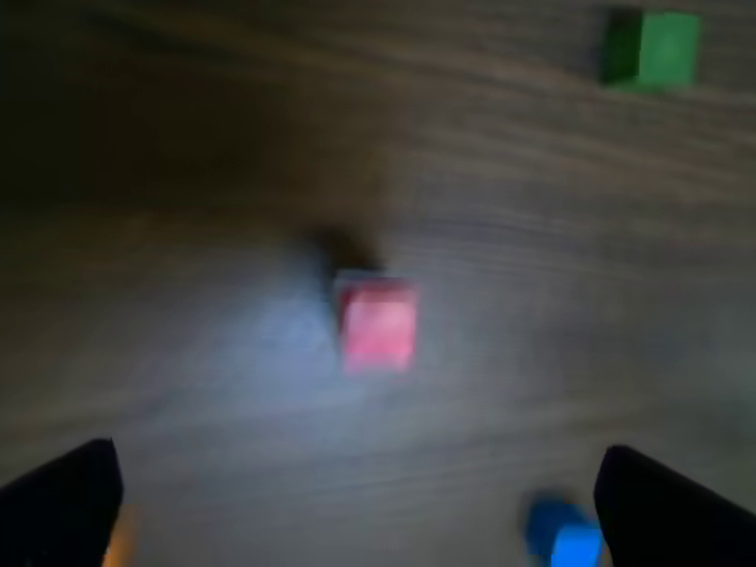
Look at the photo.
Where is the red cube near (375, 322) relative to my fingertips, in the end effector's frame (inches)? right by 0.1 / down by 1.0 / forward by 3.8
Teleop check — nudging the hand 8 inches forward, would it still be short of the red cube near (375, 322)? no
